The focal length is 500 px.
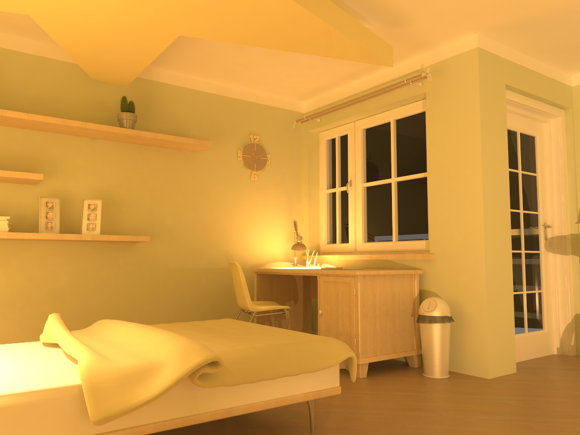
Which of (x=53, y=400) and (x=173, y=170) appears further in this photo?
(x=173, y=170)

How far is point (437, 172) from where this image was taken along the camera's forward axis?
3.78 m

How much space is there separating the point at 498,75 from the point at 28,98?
3432mm

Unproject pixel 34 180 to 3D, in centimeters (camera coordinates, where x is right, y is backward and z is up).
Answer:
(-175, -344, 25)

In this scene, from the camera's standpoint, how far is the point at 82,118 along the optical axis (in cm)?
387

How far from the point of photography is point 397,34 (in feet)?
11.8

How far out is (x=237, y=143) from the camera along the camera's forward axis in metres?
4.67

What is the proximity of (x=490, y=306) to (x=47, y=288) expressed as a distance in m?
3.13

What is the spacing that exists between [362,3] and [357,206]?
1.95m

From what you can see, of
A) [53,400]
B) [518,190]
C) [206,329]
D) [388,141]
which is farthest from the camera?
[388,141]

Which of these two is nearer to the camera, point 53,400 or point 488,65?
point 53,400

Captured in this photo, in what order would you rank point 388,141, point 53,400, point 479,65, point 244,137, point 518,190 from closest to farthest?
point 53,400 → point 479,65 → point 518,190 → point 388,141 → point 244,137

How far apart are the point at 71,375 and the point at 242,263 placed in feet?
9.32

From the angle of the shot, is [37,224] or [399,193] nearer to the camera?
[37,224]

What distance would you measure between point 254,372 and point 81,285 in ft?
7.41

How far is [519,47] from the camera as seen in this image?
3814 mm

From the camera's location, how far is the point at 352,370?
2290mm

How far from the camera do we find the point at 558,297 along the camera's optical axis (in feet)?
14.0

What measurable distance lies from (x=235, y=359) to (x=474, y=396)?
65.6 inches

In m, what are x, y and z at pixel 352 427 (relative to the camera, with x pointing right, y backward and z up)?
(0.29, -2.39, -1.00)

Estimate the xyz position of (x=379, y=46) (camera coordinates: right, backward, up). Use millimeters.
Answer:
(603, -3398, 1155)

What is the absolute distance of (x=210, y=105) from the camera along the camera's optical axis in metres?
4.53

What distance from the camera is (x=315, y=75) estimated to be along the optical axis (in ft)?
14.3
